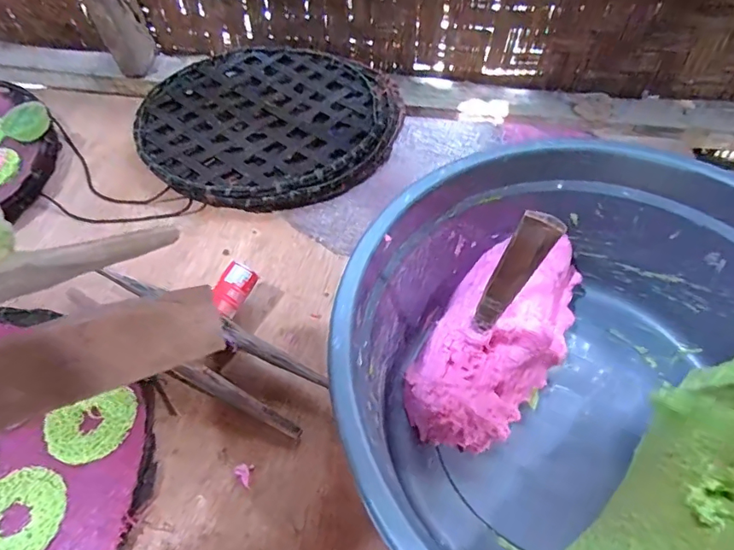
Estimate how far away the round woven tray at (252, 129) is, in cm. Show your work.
Opposite edges: (133, 128), (402, 128)
Real size ≈ 40.6 cm
Apparent size = 402 − 133 = 269 px
Focal length ≈ 480 px
Distance = focal length × real size / apparent size = 480 × 40.6 / 269 = 72.4 cm
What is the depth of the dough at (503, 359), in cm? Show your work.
Opposite edges: (565, 234), (439, 444)
Real size ≈ 24.2 cm
Apparent size = √((565 − 439)² + (444 − 234)²) = 245 px
Distance = focal length × real size / apparent size = 480 × 24.2 / 245 = 47.4 cm
